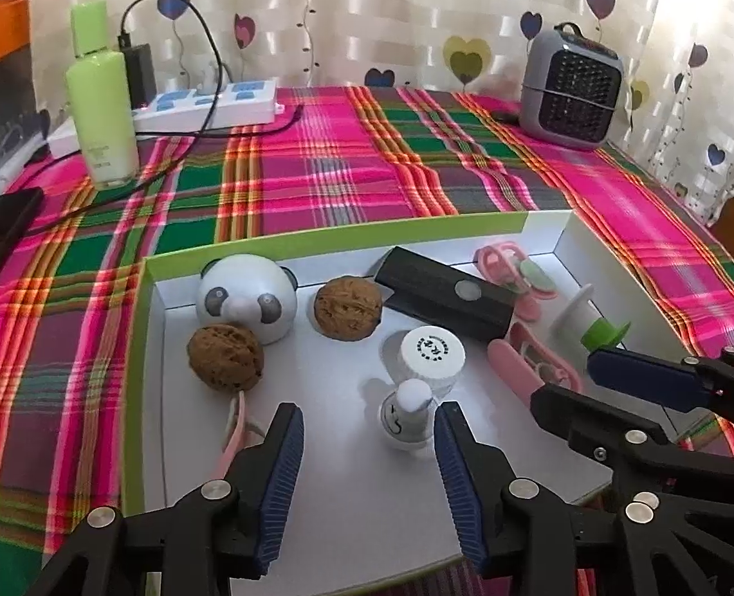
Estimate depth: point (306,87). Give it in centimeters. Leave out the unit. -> 43.6
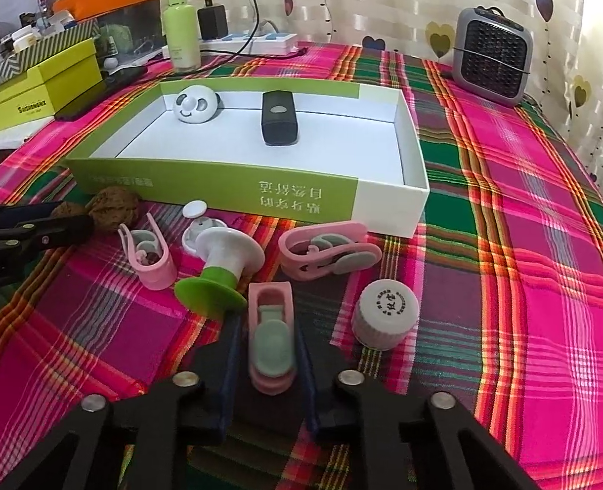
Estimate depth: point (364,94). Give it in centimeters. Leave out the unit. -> 24.2
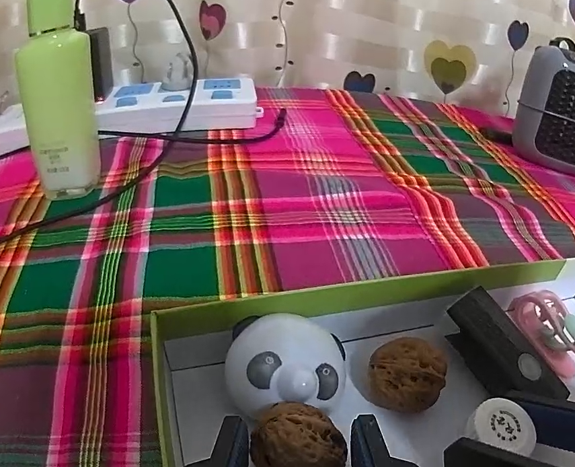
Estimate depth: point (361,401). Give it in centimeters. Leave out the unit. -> 14.9
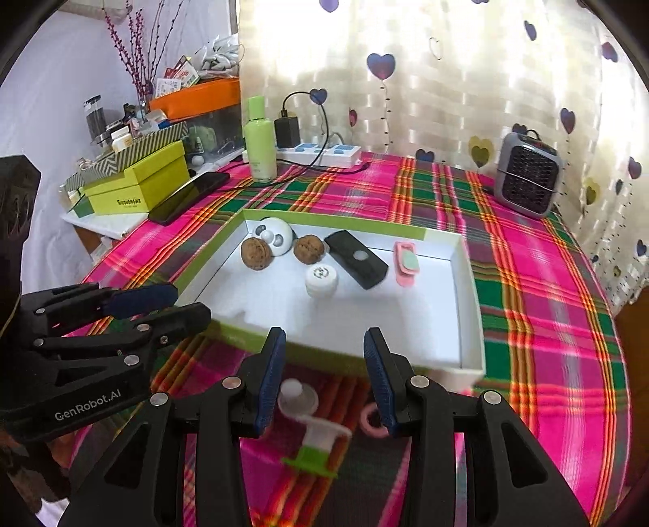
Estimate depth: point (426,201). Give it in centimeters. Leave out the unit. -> 33.4
